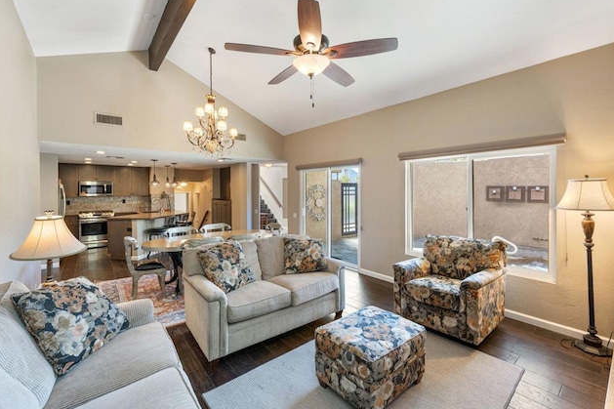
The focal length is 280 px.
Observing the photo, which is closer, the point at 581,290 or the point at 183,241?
the point at 581,290

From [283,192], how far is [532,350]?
8.71 meters

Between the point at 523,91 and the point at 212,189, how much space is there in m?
8.02

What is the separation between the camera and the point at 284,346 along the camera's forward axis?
280 centimetres

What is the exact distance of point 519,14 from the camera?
2.64 m

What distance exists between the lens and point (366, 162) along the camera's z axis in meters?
5.04

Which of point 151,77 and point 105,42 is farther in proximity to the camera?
point 151,77

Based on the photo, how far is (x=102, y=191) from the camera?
804 centimetres

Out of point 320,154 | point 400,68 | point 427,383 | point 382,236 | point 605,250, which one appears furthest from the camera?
point 320,154

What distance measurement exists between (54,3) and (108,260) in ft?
16.6

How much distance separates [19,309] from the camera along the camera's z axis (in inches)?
62.5

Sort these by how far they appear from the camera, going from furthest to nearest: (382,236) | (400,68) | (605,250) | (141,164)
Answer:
1. (141,164)
2. (382,236)
3. (400,68)
4. (605,250)

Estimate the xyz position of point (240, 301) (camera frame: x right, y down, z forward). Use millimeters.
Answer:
(-610, 889, 2573)

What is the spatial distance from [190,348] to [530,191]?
4.22m

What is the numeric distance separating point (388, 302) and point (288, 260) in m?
1.56

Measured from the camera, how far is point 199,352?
2.67 meters

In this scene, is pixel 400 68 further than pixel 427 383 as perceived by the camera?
Yes

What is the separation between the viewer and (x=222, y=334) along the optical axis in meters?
2.42

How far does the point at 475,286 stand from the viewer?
2.58 metres

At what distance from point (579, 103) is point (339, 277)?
316cm

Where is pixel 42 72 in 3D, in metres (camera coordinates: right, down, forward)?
(-3.83, -1.91, 4.06)

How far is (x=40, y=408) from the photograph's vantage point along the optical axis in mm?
1279

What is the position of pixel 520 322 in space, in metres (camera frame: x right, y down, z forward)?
(2.51, 1.39, 3.25)
